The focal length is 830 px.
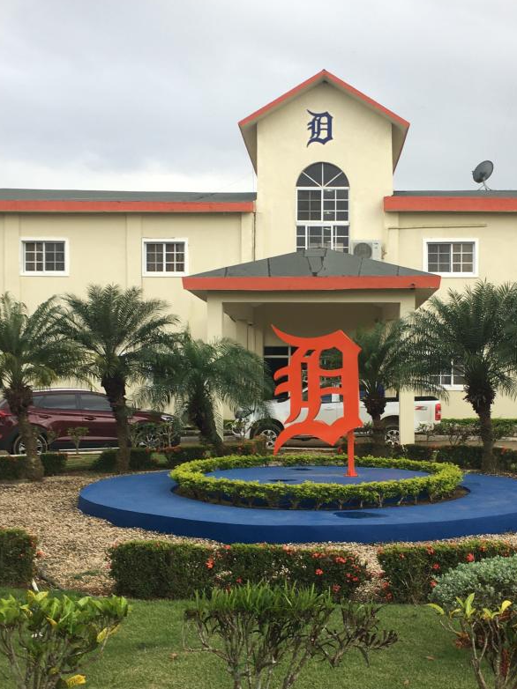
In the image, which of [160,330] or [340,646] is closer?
[340,646]

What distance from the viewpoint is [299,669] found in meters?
4.22

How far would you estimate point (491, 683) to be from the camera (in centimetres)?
520

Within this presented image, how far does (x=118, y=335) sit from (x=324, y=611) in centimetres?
1331

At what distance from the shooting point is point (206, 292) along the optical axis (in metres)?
20.8

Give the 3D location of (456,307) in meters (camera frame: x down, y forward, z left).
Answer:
(-0.75, 16.73, -4.06)

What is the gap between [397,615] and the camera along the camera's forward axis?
23.0 ft

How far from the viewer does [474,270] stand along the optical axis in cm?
2684

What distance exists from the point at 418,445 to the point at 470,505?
6.97 meters

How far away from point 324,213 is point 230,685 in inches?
901

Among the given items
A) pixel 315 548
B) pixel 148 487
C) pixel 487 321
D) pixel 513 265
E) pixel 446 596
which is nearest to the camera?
pixel 446 596

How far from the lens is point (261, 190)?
27.1 metres

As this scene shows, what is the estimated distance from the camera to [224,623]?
438 cm

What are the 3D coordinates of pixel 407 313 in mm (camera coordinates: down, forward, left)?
(-793, 20733, -3763)

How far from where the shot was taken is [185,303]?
2722cm

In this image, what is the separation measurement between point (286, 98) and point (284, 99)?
64mm

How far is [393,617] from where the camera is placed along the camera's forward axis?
694cm

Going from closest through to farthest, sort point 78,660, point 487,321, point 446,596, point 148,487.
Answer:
point 78,660 → point 446,596 → point 148,487 → point 487,321

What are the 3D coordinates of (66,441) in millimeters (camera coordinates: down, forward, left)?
(2432, 20871, 4752)

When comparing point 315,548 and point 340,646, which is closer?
point 340,646

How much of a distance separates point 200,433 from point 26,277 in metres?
11.8

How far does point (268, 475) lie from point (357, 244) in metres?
14.0

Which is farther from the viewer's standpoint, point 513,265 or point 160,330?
point 513,265
